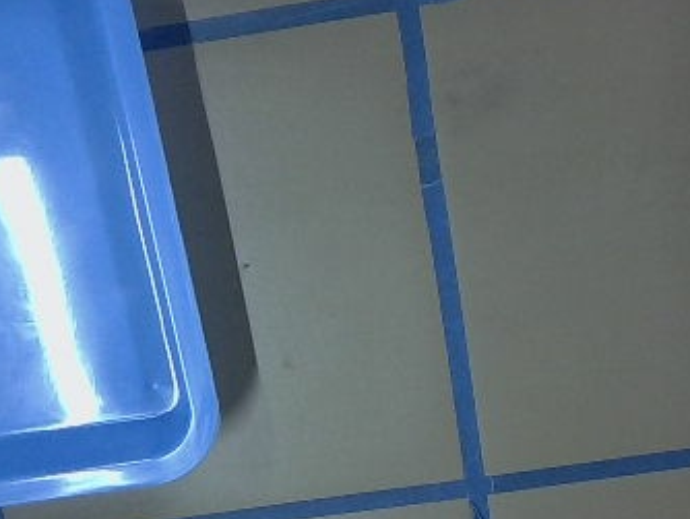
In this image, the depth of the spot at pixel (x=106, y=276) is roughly 466 mm.
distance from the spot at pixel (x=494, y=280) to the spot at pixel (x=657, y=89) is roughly 115 mm
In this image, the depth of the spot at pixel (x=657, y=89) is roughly 430 mm.
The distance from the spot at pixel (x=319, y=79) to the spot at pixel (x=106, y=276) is 138 mm.
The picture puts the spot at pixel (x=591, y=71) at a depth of 430 mm.
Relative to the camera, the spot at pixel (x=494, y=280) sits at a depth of 455 mm.
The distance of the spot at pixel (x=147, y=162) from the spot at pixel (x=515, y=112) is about 166 mm.
